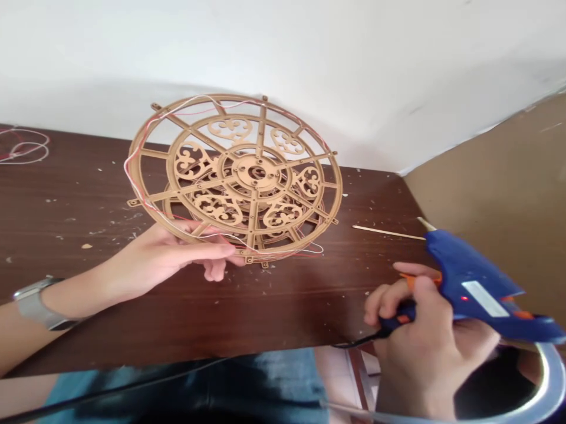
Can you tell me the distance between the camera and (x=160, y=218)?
174 mm

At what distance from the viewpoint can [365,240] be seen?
0.351 metres

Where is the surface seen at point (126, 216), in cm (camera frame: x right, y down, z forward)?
(-21.6, 0.9, 23.6)

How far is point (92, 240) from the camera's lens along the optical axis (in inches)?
8.30

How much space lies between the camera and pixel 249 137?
23.5 cm

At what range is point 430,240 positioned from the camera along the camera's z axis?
19.4 centimetres

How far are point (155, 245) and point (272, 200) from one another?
0.456 ft

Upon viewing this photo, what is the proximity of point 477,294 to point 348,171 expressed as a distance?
34.4 cm

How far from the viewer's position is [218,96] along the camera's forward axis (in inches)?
8.51

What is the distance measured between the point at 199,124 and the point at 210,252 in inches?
7.42

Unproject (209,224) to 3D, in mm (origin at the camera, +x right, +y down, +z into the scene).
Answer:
(-79, 18, 192)

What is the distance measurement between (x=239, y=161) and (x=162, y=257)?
0.158 m

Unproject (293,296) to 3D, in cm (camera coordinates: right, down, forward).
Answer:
(1.3, 15.1, 25.5)

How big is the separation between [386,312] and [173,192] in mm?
256

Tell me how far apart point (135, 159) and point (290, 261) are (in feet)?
0.818

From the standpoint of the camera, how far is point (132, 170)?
0.169 m

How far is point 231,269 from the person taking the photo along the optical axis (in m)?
0.244

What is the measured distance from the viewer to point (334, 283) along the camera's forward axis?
0.286 metres
